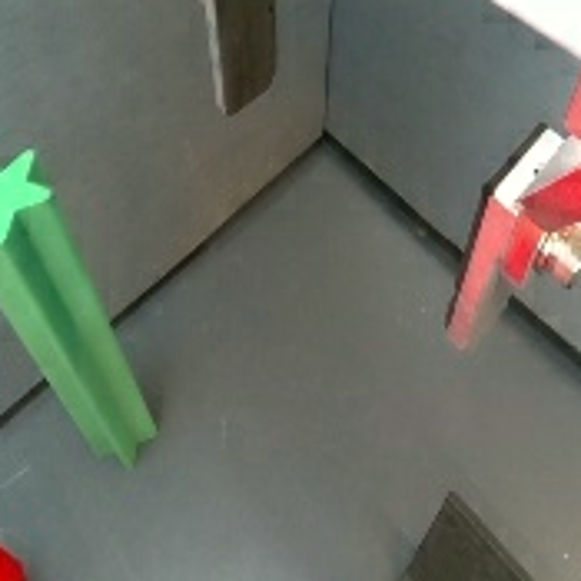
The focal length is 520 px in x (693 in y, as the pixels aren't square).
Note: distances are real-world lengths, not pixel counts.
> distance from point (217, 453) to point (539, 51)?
268 mm
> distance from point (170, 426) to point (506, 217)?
247 mm
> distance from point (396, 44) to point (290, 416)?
214 mm
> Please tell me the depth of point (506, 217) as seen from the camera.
102 mm
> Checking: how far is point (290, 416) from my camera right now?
308 mm
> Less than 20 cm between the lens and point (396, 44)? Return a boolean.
False
